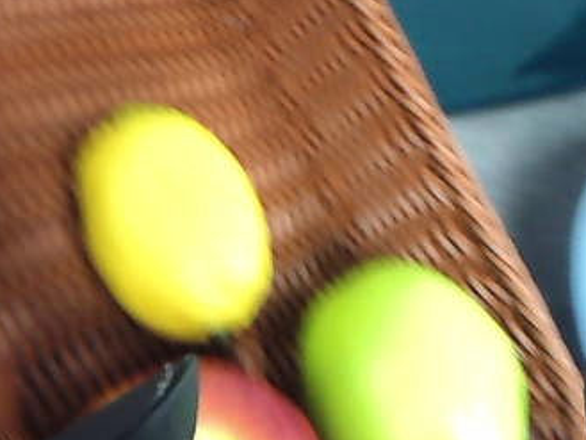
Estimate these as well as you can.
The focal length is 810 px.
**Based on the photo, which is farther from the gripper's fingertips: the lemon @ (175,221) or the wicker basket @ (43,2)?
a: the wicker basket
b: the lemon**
a

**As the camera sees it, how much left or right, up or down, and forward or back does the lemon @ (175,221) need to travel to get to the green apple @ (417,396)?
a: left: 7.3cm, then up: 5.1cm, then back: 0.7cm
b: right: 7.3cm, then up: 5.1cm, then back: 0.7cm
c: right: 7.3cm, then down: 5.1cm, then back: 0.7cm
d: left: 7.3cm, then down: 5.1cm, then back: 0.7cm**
c

